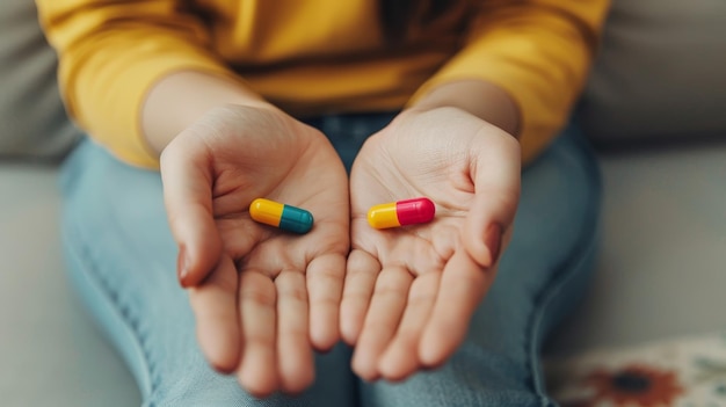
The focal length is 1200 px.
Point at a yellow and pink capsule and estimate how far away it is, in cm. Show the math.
Location: (401, 213)
Opposite edges: (368, 218), (435, 208)
Span in the image = sqrt((435 - 368)^2 + (218 - 208)^2) = 68 px
True span ≈ 2.6 cm
Depth = focal length * true span / span in the image = 1200 * 2.6 / 68 = 45.9 cm
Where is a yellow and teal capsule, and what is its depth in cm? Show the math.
Location: (281, 216)
Opposite edges: (249, 206), (312, 225)
Span in the image = sqrt((312 - 249)^2 + (225 - 206)^2) = 66 px
True span ≈ 2.4 cm
Depth = focal length * true span / span in the image = 1200 * 2.4 / 66 = 43.6 cm
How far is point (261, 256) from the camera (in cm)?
43.7
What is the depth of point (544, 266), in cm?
52.0
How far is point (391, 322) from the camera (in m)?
0.404
